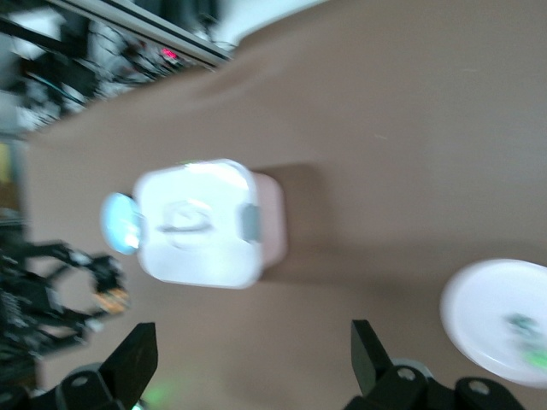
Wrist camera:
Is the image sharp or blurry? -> The image is blurry.
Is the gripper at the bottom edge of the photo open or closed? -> The gripper is open, with its two black fingers spread apart.
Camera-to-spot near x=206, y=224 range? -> 64.4cm.
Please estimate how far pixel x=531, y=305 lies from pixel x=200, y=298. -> 71.4cm.
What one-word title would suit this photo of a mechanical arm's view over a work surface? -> Robotics
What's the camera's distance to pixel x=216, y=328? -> 86.1cm.
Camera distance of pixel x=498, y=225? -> 51.3cm.
